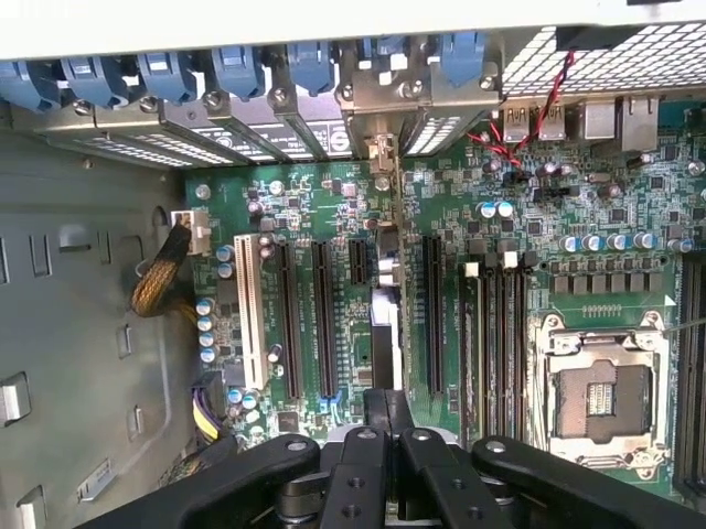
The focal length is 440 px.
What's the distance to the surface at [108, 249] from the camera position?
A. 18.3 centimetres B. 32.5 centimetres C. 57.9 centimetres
A
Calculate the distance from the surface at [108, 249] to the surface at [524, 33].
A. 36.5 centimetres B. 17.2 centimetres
B
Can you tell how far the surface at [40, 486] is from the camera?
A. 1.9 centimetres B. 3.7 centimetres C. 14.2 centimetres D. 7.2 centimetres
C
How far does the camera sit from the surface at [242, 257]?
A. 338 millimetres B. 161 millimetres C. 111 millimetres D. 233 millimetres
D
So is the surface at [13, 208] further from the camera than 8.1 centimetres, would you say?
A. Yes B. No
A
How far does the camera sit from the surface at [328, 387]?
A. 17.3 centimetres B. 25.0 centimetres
B
